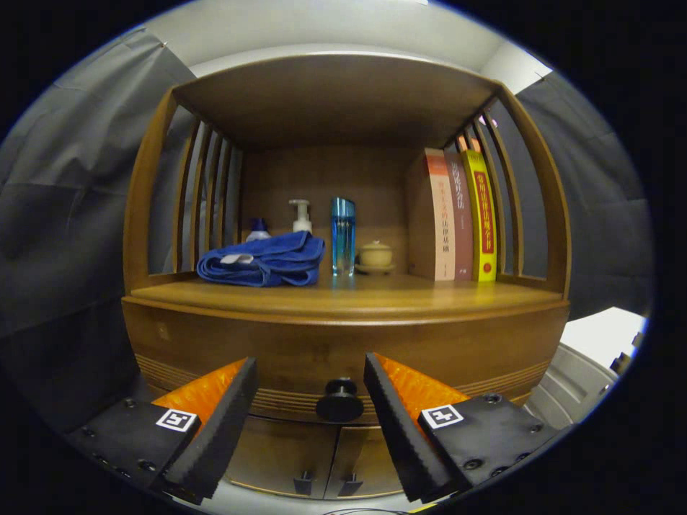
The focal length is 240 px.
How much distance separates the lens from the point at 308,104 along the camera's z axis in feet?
1.20

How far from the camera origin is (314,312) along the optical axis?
0.20 meters

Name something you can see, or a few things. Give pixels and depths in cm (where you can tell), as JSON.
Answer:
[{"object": "small bottle", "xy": [258, 229], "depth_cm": 52.5}, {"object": "bench", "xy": [349, 297]}, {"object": "dark round knob", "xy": [339, 402], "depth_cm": 15.4}]

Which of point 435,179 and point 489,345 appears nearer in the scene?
point 489,345

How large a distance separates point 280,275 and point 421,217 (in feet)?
1.02

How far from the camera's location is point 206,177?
408 mm

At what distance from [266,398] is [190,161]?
0.44 metres

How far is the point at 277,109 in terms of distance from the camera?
0.37 meters

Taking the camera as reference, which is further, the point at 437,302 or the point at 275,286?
the point at 275,286

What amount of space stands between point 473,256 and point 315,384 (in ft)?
1.18

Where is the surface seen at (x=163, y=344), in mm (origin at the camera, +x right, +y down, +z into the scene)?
(-202, 114, 193)

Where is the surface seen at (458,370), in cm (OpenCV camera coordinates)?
(12.6, 13.3, 20.1)

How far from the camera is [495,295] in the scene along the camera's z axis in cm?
24.6

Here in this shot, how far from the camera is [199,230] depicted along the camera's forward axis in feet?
1.26

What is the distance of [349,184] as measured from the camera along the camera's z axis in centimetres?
56.8

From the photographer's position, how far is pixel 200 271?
0.33 m

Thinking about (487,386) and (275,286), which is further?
(275,286)

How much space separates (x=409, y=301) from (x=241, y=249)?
269 millimetres
